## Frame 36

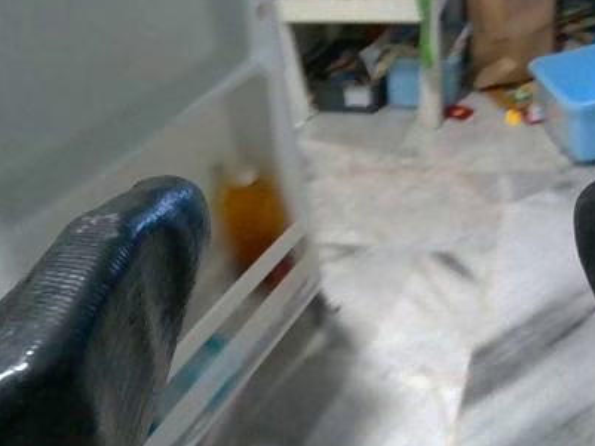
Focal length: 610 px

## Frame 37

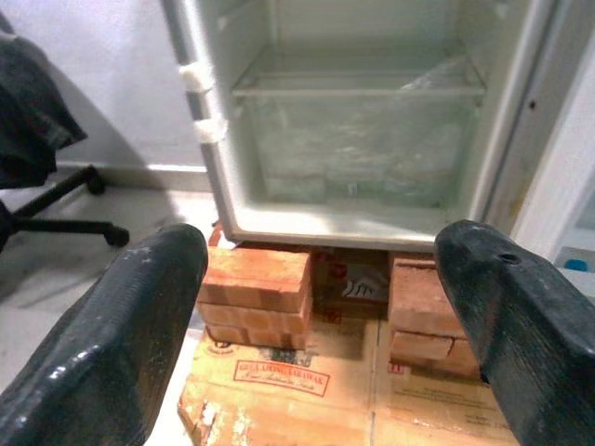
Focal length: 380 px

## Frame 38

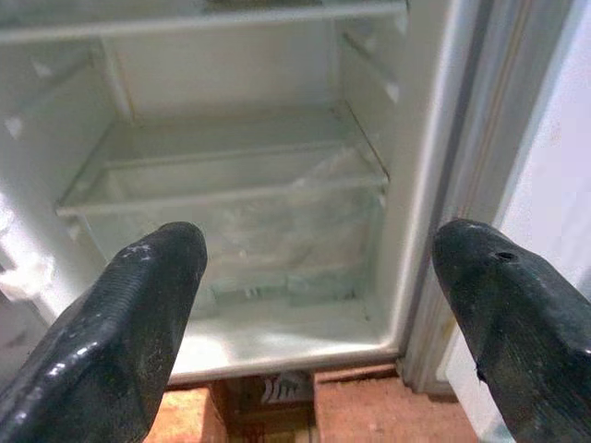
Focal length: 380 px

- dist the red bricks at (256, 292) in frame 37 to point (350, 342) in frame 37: 9.7 inches
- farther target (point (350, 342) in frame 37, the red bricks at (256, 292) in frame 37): point (350, 342) in frame 37
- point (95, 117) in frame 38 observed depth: 21.0 inches
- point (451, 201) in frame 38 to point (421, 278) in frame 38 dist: 4.6 inches
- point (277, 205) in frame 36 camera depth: 31.2 inches
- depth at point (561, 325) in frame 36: 42.6 inches
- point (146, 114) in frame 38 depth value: 24.7 inches
